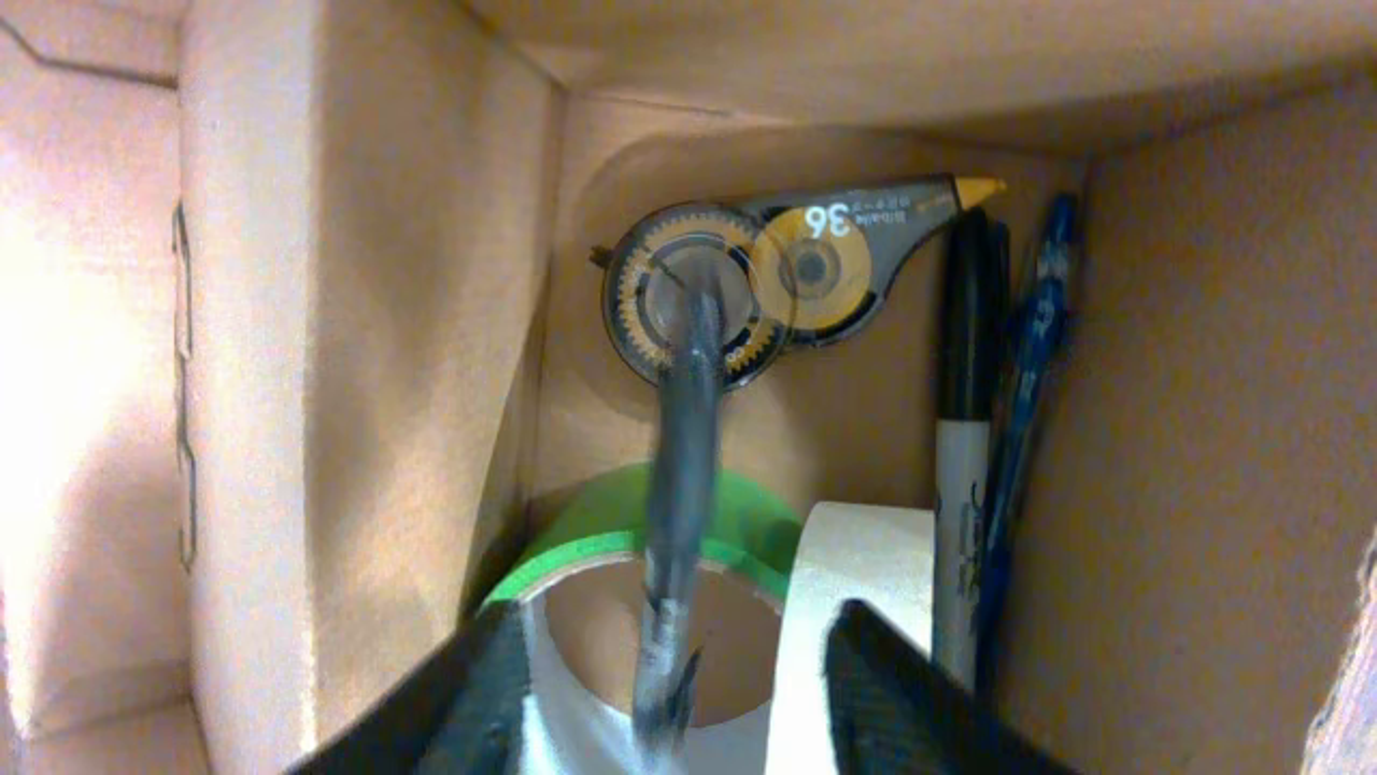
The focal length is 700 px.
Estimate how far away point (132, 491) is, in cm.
20.0
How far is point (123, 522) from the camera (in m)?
0.200
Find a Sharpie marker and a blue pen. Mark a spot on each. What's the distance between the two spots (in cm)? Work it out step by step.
Sharpie marker: at (973, 311), depth: about 17.0 cm
Blue pen: at (1040, 323), depth: about 16.5 cm
Gap across the image: about 1.4 cm
Depth gap = 17.0 - 16.5 = 0.5 cm
Straight-line distance = sqrt(gap across the image^2 + depth gap^2) = sqrt(1.4^2 + 0.5^2) = 1.5 cm
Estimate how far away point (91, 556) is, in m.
0.196
